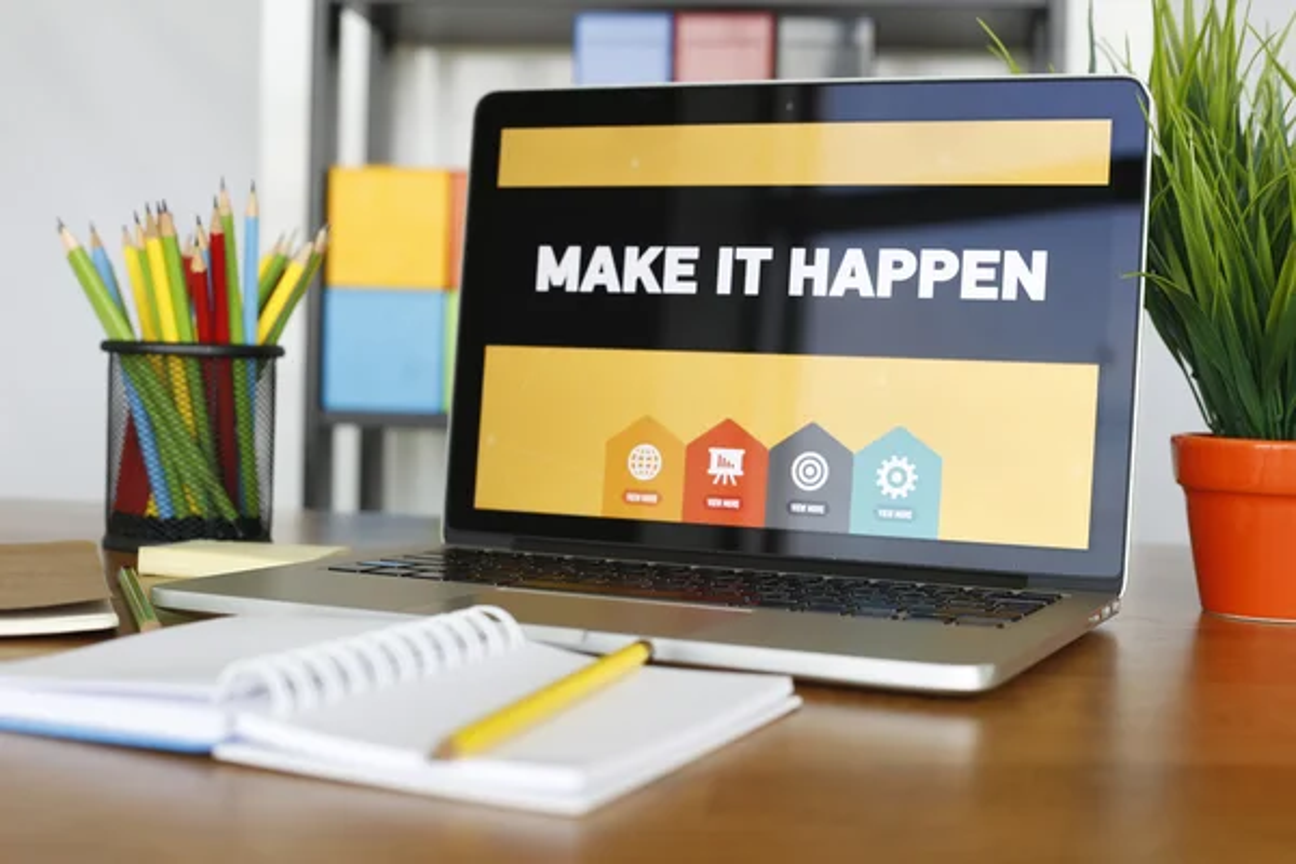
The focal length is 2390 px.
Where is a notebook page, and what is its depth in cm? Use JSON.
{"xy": [541, 748], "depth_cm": 74.3}
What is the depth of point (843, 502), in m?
1.10
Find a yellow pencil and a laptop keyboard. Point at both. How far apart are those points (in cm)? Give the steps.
Yellow pencil: at (543, 703), depth ≈ 76.2 cm
Laptop keyboard: at (718, 588), depth ≈ 100.6 cm
Gap in the image plane ≈ 6.6 cm
Depth gap = 100.6 - 76.2 = 24.4 cm
Total distance = √(gap in the image plane² + depth gap²) = √(6.6² + 24.4²) = 25.3 cm
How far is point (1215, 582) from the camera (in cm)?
107.2
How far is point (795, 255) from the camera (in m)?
1.14
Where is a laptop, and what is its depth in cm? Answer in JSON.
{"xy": [785, 379], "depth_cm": 112.5}
